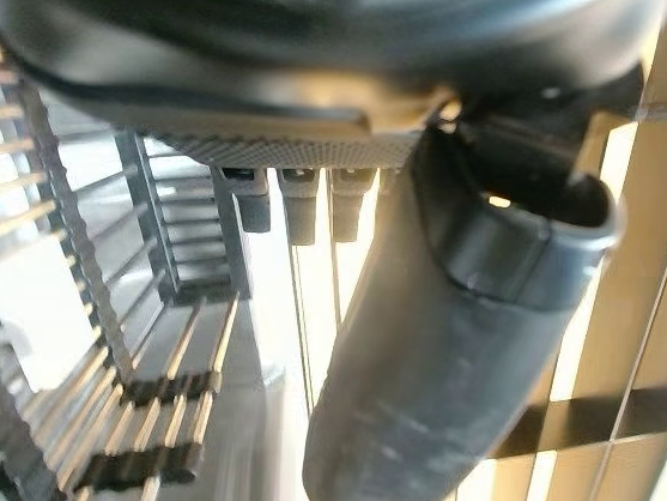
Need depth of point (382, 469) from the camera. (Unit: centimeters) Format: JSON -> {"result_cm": 6.2}
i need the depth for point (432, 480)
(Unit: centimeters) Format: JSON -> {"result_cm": 6.1}
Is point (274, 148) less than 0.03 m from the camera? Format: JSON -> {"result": false}
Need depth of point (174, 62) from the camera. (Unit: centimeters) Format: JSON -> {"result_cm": 4.8}
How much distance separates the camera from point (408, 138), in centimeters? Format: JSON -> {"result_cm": 6.7}
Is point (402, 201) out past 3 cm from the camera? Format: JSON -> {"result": true}
